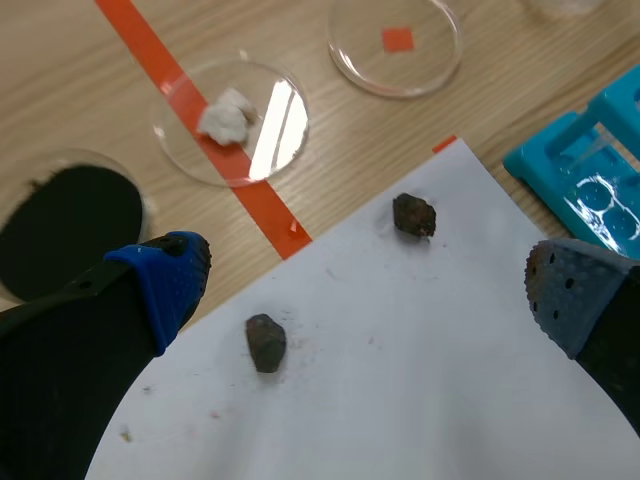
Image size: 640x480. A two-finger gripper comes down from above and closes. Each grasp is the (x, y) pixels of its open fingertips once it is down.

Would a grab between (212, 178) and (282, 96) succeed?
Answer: No

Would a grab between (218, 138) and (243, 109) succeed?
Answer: No

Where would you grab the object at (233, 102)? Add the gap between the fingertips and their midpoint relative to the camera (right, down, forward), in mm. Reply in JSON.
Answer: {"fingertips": [[199, 105], [263, 142]], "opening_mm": 48, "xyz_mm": [-56, -75, 238]}

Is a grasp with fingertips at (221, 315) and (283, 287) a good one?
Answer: No

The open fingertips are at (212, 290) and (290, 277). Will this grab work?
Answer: No

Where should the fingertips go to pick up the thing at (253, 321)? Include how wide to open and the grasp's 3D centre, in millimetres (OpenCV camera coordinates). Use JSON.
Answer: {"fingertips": [[229, 352], [306, 332]], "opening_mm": 40, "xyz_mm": [-28, 49, 202]}

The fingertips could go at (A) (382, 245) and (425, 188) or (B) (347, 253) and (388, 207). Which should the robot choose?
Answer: A

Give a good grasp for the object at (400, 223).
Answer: [[389, 243], [429, 199]]

